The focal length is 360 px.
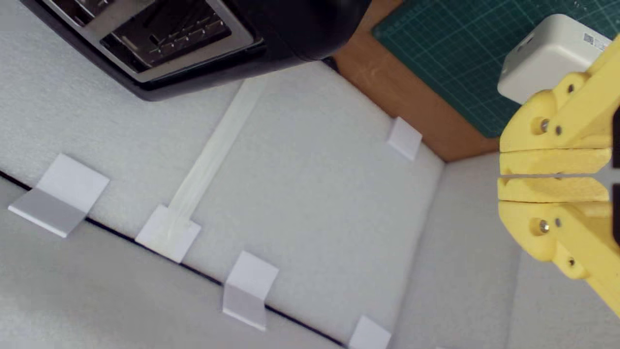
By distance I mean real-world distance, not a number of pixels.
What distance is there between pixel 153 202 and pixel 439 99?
20.45 inches

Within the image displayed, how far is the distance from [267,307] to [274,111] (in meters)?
0.334

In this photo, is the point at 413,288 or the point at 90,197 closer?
the point at 90,197

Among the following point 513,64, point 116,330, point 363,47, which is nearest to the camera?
point 116,330

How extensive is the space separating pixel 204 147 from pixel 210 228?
12.6cm

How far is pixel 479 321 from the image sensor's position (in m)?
0.577

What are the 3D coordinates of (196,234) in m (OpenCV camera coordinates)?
(-0.156, 0.080, 0.552)

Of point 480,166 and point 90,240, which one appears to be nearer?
point 90,240

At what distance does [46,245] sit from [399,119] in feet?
2.098

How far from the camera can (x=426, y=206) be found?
789mm

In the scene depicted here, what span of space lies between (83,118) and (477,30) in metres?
0.556

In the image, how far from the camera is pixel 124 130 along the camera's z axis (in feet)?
1.668

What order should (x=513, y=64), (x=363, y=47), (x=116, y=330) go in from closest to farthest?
(x=116, y=330), (x=513, y=64), (x=363, y=47)

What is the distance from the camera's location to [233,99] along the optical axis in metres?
0.594

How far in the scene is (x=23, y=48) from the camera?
1.501 ft

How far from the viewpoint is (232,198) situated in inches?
23.31

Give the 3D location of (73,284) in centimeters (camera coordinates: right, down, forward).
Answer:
(-24.2, 11.0, 39.4)

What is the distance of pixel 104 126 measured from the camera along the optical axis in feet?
1.629

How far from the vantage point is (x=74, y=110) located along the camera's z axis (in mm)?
481

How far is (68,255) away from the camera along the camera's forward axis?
416mm

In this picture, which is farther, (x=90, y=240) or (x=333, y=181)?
(x=333, y=181)

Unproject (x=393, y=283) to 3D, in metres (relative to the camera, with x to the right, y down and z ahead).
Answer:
(0.183, 0.200, 0.723)

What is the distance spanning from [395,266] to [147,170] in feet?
1.614
